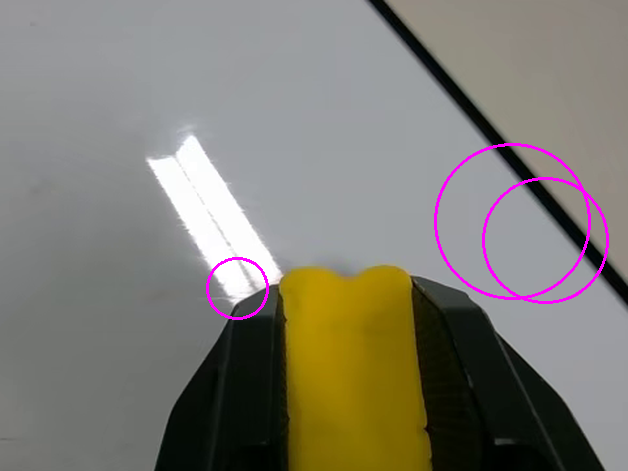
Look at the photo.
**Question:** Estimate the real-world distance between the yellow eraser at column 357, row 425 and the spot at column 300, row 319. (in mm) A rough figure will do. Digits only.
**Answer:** 21

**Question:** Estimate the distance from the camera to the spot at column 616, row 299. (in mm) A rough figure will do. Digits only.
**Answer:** 117

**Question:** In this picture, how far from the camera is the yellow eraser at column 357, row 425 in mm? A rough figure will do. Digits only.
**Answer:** 79

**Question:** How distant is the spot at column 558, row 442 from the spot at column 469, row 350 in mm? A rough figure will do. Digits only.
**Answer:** 16

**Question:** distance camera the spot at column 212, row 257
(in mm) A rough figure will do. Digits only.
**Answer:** 118

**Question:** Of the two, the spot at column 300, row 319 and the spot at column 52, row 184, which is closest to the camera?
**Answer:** spot at column 300, row 319

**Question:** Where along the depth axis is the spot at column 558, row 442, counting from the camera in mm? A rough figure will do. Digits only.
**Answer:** 63

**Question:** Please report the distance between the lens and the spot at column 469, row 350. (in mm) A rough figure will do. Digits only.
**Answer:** 72

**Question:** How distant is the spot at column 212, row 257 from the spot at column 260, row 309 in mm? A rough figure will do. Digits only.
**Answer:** 37

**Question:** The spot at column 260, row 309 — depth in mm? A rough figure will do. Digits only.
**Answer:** 86

